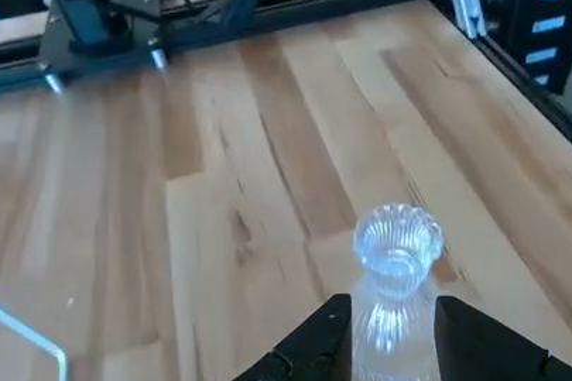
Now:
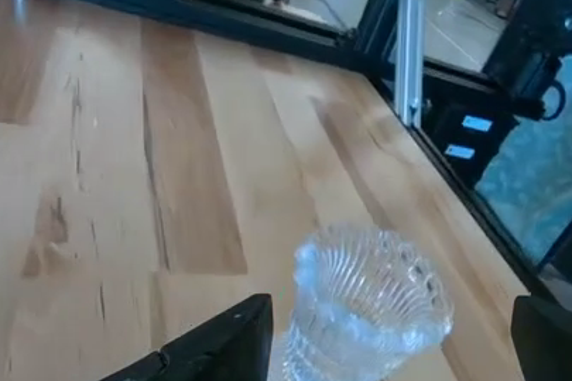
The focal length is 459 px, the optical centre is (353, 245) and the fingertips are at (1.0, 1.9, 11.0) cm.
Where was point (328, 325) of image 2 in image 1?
[381, 272]
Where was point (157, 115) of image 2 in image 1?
[273, 126]
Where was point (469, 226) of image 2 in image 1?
[538, 125]
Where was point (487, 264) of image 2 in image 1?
[554, 154]
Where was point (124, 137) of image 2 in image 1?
[258, 154]
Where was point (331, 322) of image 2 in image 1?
[381, 270]
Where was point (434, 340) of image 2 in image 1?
[438, 255]
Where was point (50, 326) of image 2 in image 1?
[260, 292]
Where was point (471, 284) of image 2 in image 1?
[537, 180]
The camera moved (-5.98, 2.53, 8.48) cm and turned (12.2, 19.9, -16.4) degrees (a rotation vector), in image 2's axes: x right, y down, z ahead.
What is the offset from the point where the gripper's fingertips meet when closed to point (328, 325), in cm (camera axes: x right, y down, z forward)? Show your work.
Match in image 1: (381, 272)
Lens distortion: small
With the camera's turn undone = (381, 272) rotated by (-12.2, -19.9, 16.4) degrees = (193, 359)
Shift in x = 193 − 328 = -135 px
Pixels from centre = 193 − 353 = -160 px
Depth = (focal length × move right − pixels from centre × move ahead) / shift = (459 × (-5.98) − (-160) × 8.48) / (-135) = (-2744.82 − (-1356.8)) / (-135) = -1388.02 / (-135) = 10.3 cm
Right of the camera = (x − centre x) × depth / focal length = (328 − 353) × 10.3 / 459 = -0.6 cm
Down from the camera = (y − centre y) × depth / focal length = (325 − 245) × 10.3 / 459 = 1.8 cm
Offset = (right, down, depth) − fingertips = (-0.6, 1.8, 10.3) − (1.0, 1.9, 11.0) = (-1.6, -0.1, -0.7) cm
Between the fingers? yes
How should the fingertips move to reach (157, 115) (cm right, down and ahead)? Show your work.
Match in image 1: (273, 126)
Lens distortion: small
With the camera's turn undone = (273, 126) rotated by (-12.2, -19.9, 16.4) degrees = (127, 175)
Shift in y = 175 − 115 = 60 px
Pixels from centre = 175 − 245 = -70 px
Depth = (focal length × move down − pixels from centre × move ahead) / shift = (459 × 2.53 − (-70) × 8.48) / 60 = (1161.27 − (-593.6)) / 60 = 1754.87 / 60 = 29.2 cm
Right of the camera ≈ -12.6 cm
Down from the camera ≈ -8.4 cm
Offset = (right, down, depth) − fingertips = (-12.6, -8.4, 29.2) − (1.0, 1.9, 11.0) = (-13.6, -10.3, 18.2) cm
Between the fingers? no
